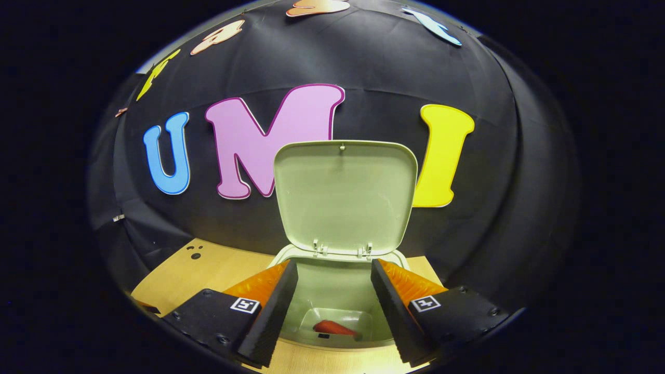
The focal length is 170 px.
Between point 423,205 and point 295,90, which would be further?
point 423,205

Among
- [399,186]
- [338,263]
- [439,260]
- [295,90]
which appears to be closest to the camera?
[399,186]

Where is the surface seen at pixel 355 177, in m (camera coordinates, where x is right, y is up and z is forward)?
(0.027, 0.020, 0.209)

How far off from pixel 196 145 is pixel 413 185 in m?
0.54

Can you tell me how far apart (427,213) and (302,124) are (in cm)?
41.3

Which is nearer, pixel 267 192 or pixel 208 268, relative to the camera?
pixel 267 192

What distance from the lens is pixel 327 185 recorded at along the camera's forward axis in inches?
8.53

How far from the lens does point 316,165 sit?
0.681ft

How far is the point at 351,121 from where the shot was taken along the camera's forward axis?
318mm

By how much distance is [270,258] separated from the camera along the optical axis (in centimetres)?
57.7

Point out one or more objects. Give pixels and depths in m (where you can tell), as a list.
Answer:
- red pop can (332, 328)
- lid (345, 195): 0.219 m

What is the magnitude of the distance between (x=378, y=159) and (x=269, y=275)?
181mm

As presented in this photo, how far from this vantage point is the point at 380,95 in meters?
0.29

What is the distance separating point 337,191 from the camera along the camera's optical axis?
0.717 feet

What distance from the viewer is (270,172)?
14.88 inches

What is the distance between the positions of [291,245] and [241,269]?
1.414 ft

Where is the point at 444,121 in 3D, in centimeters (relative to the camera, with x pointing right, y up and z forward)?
(25.6, 18.3, 28.8)

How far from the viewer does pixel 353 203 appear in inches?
8.76
